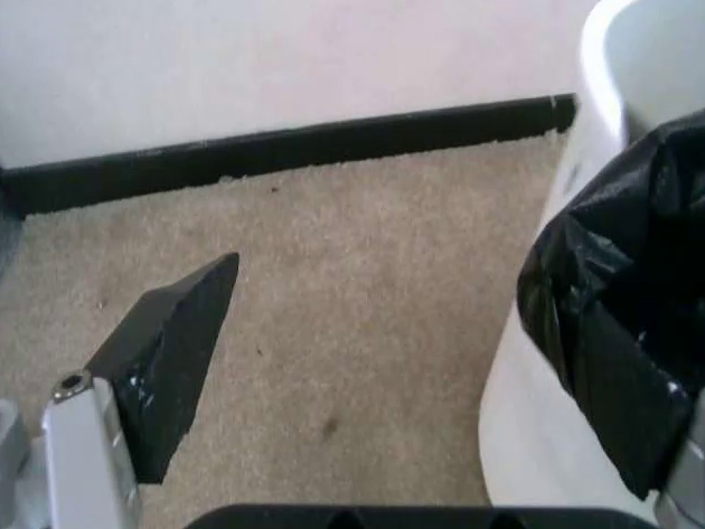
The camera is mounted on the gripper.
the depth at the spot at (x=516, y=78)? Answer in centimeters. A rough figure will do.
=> Roughly 54 cm from the viewpoint.
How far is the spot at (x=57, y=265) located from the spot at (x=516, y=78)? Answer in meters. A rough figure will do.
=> I get 0.65 m.
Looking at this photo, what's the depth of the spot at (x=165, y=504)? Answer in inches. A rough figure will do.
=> About 12 in from the camera.
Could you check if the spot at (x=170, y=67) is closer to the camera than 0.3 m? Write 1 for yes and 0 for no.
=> 0
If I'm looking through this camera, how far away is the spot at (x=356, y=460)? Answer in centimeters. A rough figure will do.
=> It's about 33 cm away.
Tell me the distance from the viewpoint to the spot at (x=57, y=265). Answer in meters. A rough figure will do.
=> Around 0.44 m.
